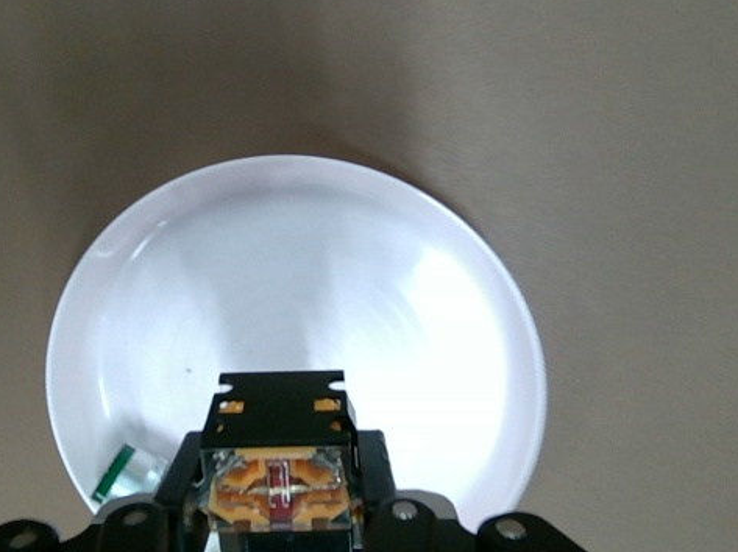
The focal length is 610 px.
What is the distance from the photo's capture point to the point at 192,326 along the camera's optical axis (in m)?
0.230

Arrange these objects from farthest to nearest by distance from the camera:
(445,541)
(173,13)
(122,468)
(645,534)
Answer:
(645,534)
(122,468)
(173,13)
(445,541)

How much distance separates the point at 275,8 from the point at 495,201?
10.4 centimetres

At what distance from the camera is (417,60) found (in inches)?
8.23

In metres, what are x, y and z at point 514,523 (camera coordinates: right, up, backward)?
(0.026, -0.044, -0.112)

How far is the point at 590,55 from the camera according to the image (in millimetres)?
210

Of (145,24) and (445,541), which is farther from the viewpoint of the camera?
(145,24)

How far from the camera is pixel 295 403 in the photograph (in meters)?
0.149

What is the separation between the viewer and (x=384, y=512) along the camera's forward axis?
119 mm

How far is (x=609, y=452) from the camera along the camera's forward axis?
0.253 metres

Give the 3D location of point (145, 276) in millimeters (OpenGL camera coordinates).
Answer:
(-84, 0, -222)

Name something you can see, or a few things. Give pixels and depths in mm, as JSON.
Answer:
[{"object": "plate", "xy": [287, 273], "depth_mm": 225}, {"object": "orange switch", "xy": [281, 467], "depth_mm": 135}]

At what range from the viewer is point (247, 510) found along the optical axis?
0.135 metres

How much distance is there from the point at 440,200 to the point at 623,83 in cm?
7.5

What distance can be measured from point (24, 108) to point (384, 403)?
0.176 m

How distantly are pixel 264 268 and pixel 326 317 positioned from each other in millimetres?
30

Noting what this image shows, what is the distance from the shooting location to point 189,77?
208 millimetres

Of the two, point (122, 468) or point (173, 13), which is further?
point (122, 468)
